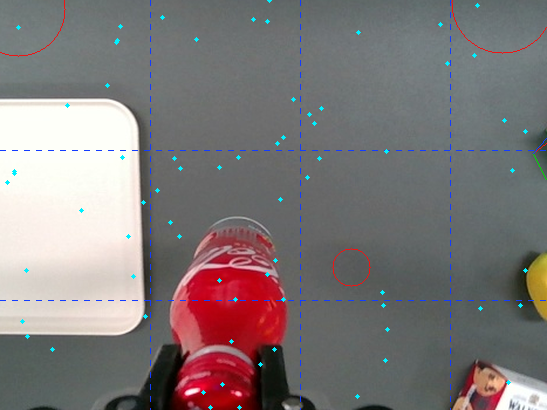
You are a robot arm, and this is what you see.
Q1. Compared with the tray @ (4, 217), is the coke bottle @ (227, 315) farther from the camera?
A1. No

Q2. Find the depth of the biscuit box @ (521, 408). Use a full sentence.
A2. Measured from the camera, the biscuit box @ (521, 408) is 52.3 centimeters away.

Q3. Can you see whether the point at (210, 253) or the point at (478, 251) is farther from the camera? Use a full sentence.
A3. Of the point at (210, 253) and the point at (478, 251), the one farther from the camera is the point at (478, 251).

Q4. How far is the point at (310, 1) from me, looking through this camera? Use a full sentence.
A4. The camera sees the point at (310, 1) at a depth of 49.1 centimeters.

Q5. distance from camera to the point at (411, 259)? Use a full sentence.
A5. Along the camera's viewing axis, the point at (411, 259) is 53.4 centimeters out.

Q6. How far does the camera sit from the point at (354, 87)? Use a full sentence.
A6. In camera coordinates, the point at (354, 87) has a depth of 50.6 centimeters.

